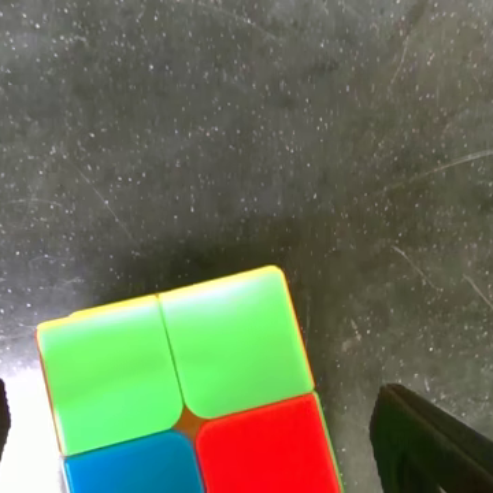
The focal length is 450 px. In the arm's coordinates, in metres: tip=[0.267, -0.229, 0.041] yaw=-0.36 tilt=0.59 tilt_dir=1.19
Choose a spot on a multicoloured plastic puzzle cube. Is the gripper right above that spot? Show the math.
Multicoloured plastic puzzle cube: pixel (188, 416)
Where the gripper would land: (192, 388)
Error right in the picture ~ -0.001 m
Error up in the picture ~ -0.003 m
Picture right, in the arm's axes = (cos(yaw), sin(yaw)) = (cos(-0.36), sin(-0.36)) = (0.936, -0.352)
Picture up, in the arm's axes = (-sin(yaw), cos(yaw)) = (0.352, 0.936)
Move = error right * picture right + error up * picture up = -0.001 * (0.936, -0.352) + (-0.003) * (0.352, 0.936) = (-0.002, -0.002) m
Target = tip + move = (0.267, -0.229) + (-0.002, -0.002) = (0.265, -0.231) m
Length of the move = sqrt((-0.002)**2 + (-0.002)**2) = 0.003 m
Lined up (within 0.02 m)? 0.003 < 0.02, so yes
